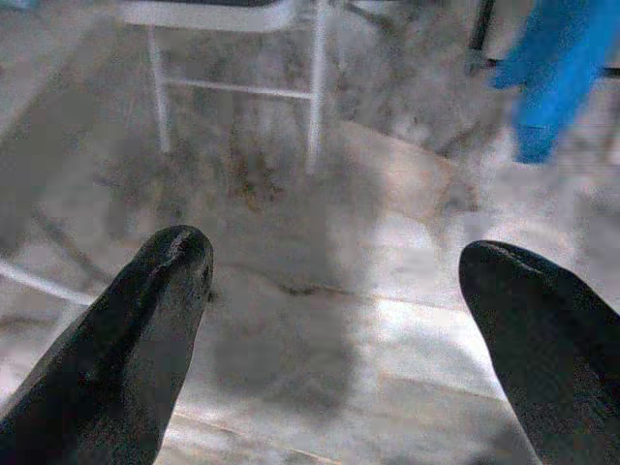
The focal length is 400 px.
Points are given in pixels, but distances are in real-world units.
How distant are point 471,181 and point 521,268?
90.7 centimetres

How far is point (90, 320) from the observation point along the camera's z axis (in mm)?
64

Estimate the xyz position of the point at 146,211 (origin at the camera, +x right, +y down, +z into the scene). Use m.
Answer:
(-0.393, -0.051, 0.921)

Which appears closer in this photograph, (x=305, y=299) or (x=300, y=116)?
(x=305, y=299)

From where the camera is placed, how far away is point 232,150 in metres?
1.001

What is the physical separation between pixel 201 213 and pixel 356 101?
514mm

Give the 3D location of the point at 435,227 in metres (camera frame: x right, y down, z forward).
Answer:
(0.266, -0.013, 0.865)

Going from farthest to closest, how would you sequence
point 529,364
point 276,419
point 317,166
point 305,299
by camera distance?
1. point 317,166
2. point 305,299
3. point 276,419
4. point 529,364

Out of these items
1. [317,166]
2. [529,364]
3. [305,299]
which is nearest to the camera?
[529,364]

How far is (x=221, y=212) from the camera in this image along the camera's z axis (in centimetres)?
91.0

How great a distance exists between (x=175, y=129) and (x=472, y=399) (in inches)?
36.97

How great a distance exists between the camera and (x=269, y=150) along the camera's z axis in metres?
0.994

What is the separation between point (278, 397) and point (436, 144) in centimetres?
68.8

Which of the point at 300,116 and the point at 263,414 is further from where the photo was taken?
the point at 300,116

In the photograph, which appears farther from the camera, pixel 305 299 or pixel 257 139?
pixel 257 139

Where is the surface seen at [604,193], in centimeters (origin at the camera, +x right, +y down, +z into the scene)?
(65.5, -9.1, 88.8)

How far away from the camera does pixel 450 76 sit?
1.097m

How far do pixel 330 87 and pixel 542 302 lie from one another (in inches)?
43.97

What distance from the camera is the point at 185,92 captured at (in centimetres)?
112.8

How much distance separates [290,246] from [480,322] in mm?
775

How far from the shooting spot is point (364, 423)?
686 mm

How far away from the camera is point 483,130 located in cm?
99.2

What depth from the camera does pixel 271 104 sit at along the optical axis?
3.544 ft
